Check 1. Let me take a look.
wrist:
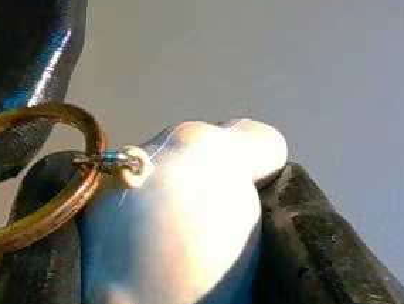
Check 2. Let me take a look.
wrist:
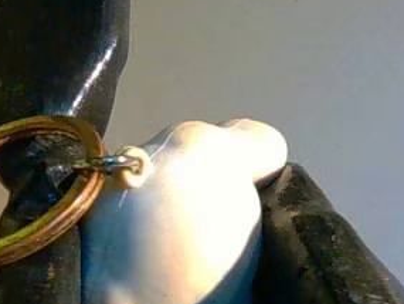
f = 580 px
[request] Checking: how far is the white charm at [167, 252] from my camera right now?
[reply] about 7.3 centimeters
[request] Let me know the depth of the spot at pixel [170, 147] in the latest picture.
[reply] about 7.9 centimeters
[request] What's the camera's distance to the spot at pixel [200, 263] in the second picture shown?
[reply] about 7.3 centimeters
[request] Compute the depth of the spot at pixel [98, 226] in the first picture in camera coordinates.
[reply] about 7.6 centimeters
